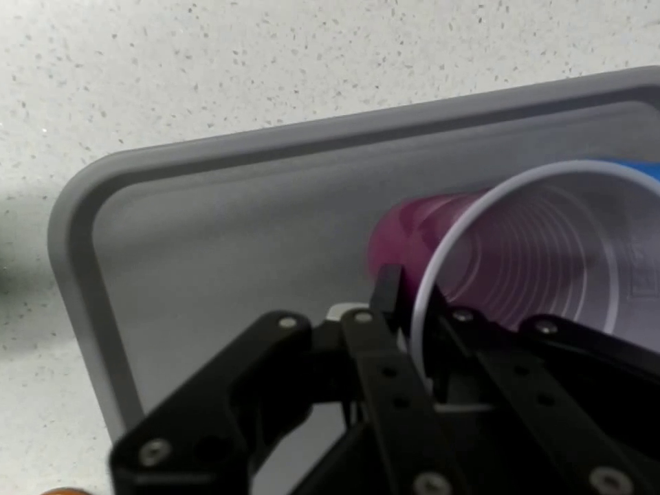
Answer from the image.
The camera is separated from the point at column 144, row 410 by 34 cm.
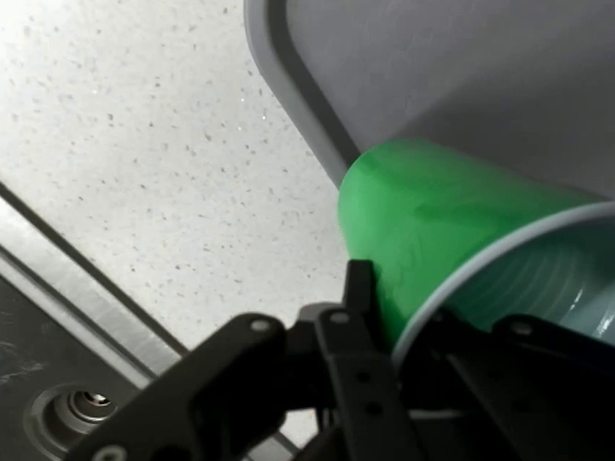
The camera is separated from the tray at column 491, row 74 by 29 cm.
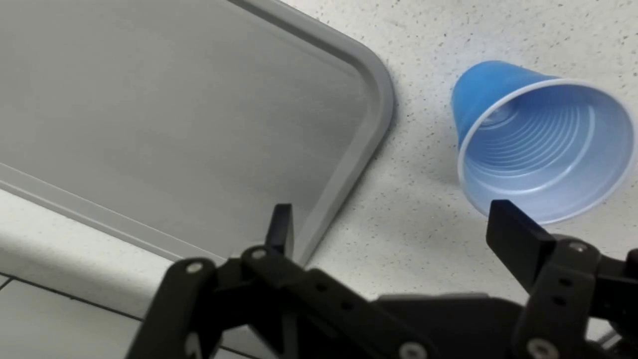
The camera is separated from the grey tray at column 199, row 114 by 34 cm.
